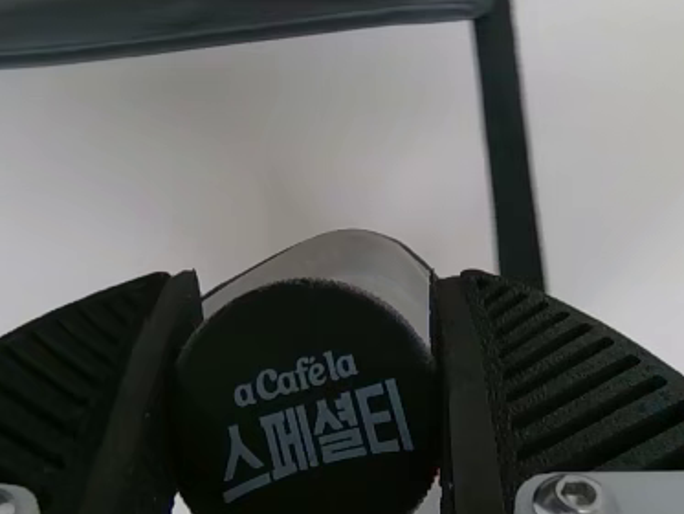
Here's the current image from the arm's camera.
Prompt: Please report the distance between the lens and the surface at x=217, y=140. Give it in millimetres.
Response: 310 millimetres.

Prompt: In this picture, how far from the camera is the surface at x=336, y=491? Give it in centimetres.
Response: 9.3 centimetres.

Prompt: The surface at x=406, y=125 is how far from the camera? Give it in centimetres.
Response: 30.7 centimetres.

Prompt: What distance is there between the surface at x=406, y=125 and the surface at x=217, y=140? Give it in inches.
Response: 3.2 inches.

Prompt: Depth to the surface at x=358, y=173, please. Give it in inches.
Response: 12.0 inches.

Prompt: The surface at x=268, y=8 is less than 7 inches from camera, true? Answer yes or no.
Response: No.

